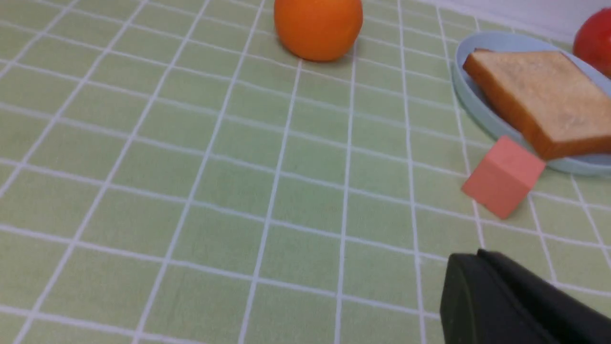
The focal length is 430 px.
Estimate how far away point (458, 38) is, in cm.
46.6
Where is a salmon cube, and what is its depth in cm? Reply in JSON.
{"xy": [501, 176], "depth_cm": 28.5}
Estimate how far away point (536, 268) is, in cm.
27.8
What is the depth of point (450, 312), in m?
0.108
